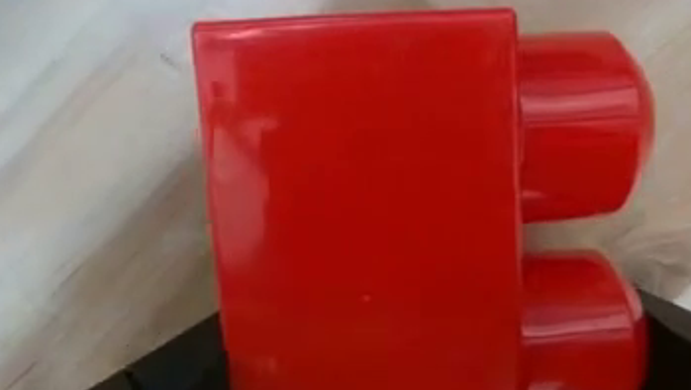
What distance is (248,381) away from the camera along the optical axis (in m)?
0.079

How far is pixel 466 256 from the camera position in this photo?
0.249 feet

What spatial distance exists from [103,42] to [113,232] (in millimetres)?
30

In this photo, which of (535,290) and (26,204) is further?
(26,204)

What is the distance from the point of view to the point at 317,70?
0.238 feet

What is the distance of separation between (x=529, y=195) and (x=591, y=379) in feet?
0.085

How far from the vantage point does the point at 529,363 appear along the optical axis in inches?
3.24

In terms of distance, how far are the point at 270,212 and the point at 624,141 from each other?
0.046 meters

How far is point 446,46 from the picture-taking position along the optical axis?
0.238ft

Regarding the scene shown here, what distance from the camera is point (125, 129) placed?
106 mm

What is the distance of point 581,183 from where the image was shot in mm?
83

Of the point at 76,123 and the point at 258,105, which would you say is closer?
the point at 258,105

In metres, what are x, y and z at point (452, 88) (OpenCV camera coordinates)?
(0.012, -0.012, 0.073)

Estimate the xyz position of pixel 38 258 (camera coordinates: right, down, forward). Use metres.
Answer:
(-0.050, 0.010, 0.108)

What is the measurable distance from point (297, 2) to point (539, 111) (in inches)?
1.75

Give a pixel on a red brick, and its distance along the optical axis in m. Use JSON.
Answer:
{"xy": [371, 280], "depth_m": 0.076}

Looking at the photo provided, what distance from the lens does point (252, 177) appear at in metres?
0.075
